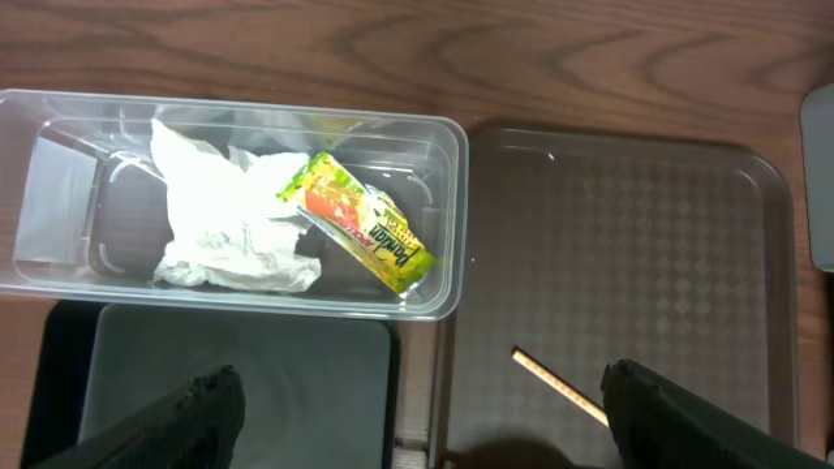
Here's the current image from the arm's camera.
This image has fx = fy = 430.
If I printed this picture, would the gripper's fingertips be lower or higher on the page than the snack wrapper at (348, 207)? In the picture, the gripper's fingertips appear lower than the snack wrapper at (348, 207).
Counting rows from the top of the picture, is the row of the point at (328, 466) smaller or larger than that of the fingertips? The row number is larger for the point at (328, 466).
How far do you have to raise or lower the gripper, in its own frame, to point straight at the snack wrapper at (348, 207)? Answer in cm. It's 6.3 cm down.
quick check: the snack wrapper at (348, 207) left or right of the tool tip Easy: left.
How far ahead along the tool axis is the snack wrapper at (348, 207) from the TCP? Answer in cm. Around 25.6 cm to go.
